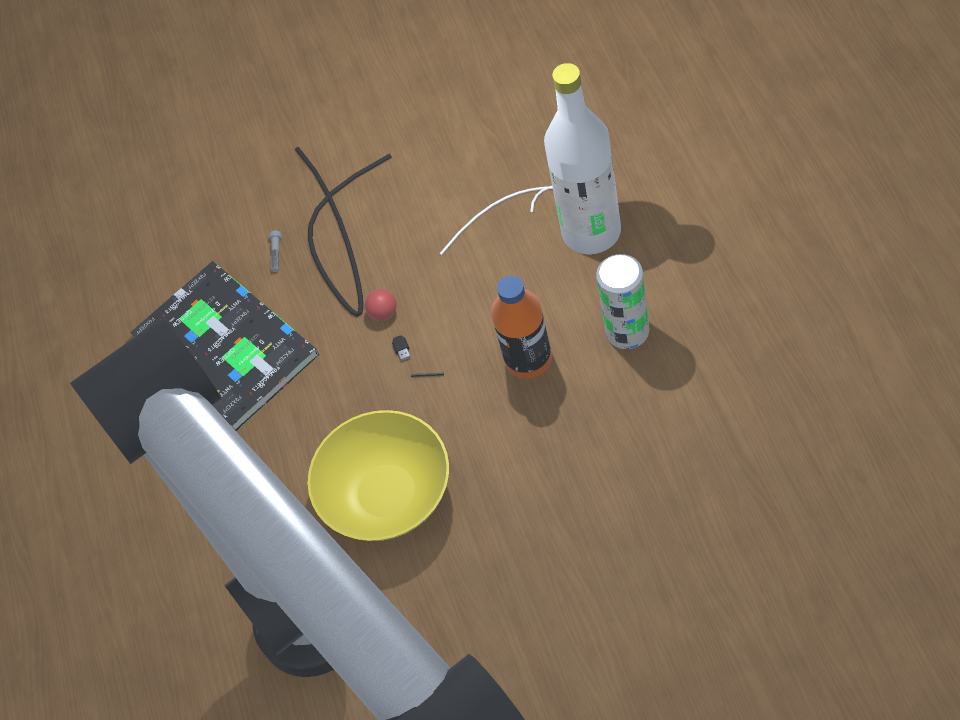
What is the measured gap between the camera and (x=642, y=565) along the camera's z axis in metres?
1.745

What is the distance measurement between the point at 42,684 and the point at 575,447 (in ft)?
2.195

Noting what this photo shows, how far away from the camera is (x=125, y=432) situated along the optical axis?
4.559ft

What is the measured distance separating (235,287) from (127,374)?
2.037 ft

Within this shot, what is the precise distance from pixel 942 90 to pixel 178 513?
1101mm

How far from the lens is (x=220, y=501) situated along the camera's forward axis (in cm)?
134.3

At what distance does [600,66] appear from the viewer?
83.34 inches

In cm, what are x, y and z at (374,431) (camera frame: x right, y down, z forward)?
(-12.5, 8.5, 185.4)

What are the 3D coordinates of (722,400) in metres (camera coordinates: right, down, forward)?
(0.284, 0.047, 1.833)

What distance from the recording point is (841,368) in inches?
72.07

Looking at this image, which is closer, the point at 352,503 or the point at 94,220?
the point at 352,503

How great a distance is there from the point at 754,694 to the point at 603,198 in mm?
609

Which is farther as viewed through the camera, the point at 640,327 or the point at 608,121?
the point at 608,121

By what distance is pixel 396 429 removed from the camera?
6.068 ft

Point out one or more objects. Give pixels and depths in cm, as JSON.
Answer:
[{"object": "bolt", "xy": [275, 250], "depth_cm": 202.9}, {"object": "book", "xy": [234, 341], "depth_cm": 196.3}]

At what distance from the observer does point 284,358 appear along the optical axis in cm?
193.8

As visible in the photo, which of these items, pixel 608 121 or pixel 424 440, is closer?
pixel 424 440

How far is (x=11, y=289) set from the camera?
2.079 meters
